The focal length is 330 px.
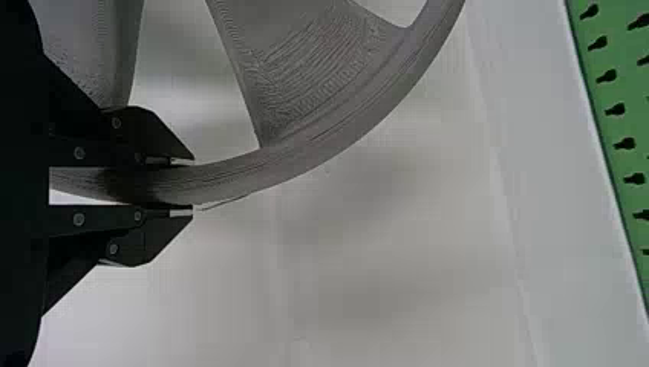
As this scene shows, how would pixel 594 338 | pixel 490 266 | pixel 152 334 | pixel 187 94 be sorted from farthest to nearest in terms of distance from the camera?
1. pixel 594 338
2. pixel 490 266
3. pixel 187 94
4. pixel 152 334

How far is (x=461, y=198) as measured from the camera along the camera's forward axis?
0.385 meters

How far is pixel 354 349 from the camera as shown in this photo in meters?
0.315

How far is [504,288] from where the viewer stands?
38.1 cm

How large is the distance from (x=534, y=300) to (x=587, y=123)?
27.8 cm

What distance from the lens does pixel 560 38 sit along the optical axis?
0.496 meters

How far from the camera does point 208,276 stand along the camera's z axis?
0.287 metres

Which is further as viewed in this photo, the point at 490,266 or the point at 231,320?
the point at 490,266

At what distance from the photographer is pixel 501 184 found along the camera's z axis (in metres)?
0.406

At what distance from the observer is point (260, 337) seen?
29.1cm

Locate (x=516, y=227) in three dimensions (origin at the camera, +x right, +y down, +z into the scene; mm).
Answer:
(234, 50, 403)

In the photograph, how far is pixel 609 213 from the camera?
0.460 metres

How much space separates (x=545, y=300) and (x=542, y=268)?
1.50 inches

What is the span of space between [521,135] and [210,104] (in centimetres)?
38.6

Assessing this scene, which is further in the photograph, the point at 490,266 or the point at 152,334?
the point at 490,266

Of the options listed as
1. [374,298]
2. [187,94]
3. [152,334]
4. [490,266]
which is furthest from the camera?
[490,266]

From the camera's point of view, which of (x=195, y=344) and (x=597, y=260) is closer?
(x=195, y=344)

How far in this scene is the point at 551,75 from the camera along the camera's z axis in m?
0.474

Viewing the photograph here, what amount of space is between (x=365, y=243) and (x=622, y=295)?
0.384 m

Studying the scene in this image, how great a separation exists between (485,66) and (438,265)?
27.3cm

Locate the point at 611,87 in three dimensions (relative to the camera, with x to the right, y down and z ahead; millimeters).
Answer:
(401, -139, 459)

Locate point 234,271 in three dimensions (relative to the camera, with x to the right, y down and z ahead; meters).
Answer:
(-0.081, 0.076, 0.295)

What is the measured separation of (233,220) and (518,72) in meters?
0.425
